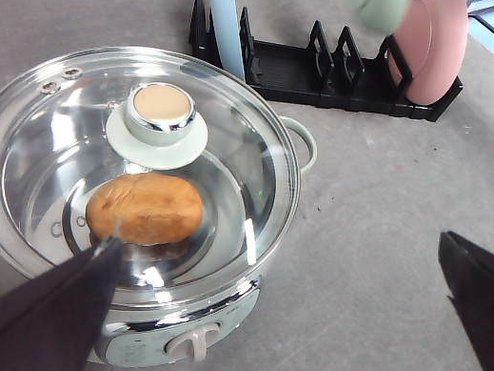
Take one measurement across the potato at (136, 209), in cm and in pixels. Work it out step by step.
Real size: about 9.5 cm
Edge pixels: (86, 209), (204, 209)
Size in the image = 204 - 86 = 118 px
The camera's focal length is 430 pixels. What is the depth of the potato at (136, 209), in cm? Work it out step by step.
Distance = focal length * real size / size in the image = 430 * 9.5 / 118 = 34.6 cm
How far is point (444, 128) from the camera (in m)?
0.719
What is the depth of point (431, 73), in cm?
60.9
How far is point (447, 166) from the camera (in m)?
0.656
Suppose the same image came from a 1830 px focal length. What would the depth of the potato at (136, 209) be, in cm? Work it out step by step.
Distance = focal length * real size / size in the image = 1830 * 9.5 / 118 = 147.3 cm
